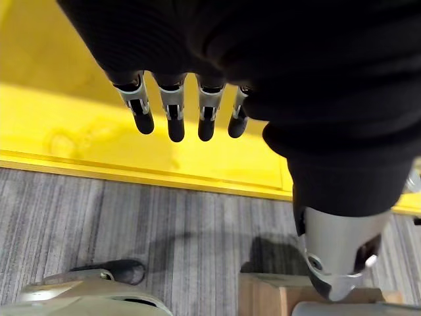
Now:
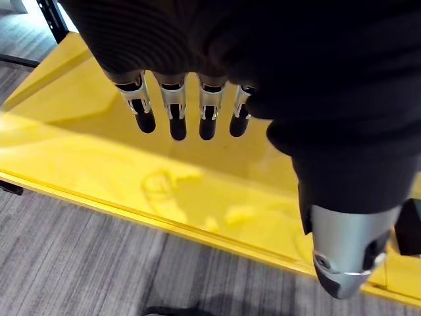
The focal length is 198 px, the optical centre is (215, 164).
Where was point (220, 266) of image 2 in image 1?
[163, 208]
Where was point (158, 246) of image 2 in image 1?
[95, 201]
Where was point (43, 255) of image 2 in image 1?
out of view
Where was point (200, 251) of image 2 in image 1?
[142, 199]
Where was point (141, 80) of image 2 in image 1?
on the gripper
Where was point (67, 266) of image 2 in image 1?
out of view
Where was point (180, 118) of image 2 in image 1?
on the gripper
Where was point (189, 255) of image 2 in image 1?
[130, 204]
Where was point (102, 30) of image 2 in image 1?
on the gripper
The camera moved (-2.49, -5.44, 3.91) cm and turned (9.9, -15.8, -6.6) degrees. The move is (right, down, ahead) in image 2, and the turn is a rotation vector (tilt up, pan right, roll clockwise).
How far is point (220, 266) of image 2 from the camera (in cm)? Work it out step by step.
Same point in image 1: (163, 208)
Lens distortion: small
Corrected for the turn = (163, 208) rotated by (-9.9, 15.8, 6.6) degrees = (211, 240)
Shift in y = 240 - 266 = -26 px
Pixels from centre = 240 - 164 = 76 px
Depth = (focal length × move down - pixels from centre × move ahead) / shift = (198 × (-5.44) - 76 × 3.91) / (-26) = (-1077.12 - 297.16) / (-26) = -1374.28 / (-26) = 52.9 cm
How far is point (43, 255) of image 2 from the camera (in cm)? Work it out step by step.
Same point in image 1: out of view, so can't triangulate
Depth ≈ 51.4 cm
